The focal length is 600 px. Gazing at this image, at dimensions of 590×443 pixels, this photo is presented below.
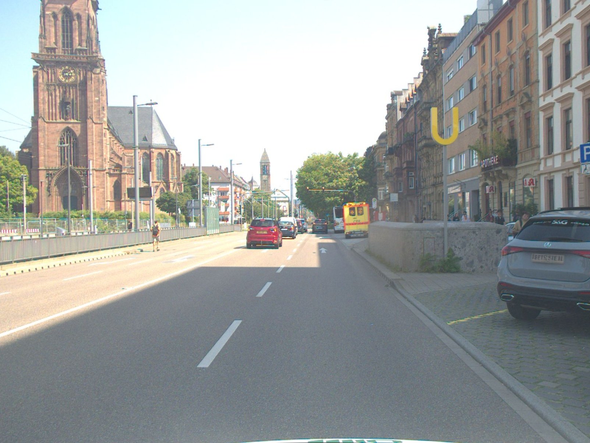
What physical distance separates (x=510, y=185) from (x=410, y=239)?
27.1m

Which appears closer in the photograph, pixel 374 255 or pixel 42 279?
pixel 42 279

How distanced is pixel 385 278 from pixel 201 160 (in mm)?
43289

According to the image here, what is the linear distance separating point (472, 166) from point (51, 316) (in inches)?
1859

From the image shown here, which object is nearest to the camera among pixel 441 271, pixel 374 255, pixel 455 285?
pixel 455 285

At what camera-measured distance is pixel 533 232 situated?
830 centimetres

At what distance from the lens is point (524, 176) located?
3807 centimetres

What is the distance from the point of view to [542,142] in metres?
35.1

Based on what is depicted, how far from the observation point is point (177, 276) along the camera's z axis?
1685cm

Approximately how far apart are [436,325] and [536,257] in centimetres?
169

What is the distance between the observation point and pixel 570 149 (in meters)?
31.0

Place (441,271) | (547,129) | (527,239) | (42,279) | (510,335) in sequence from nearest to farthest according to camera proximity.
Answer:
1. (510,335)
2. (527,239)
3. (441,271)
4. (42,279)
5. (547,129)

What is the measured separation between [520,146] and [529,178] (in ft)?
12.3

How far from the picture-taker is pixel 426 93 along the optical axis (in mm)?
72925

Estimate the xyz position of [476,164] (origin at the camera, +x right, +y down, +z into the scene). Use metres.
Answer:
(15.60, -4.68, 50.53)

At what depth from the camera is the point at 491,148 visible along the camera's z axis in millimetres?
40199

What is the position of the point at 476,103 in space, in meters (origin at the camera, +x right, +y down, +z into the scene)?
(15.23, -9.36, 49.12)

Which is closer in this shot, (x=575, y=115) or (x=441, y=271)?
(x=441, y=271)

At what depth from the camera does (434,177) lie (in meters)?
66.6

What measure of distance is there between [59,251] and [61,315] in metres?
16.8

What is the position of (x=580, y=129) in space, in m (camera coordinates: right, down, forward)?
(14.54, -4.44, 29.61)

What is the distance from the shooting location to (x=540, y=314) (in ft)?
29.6

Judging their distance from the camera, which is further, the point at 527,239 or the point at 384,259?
the point at 384,259
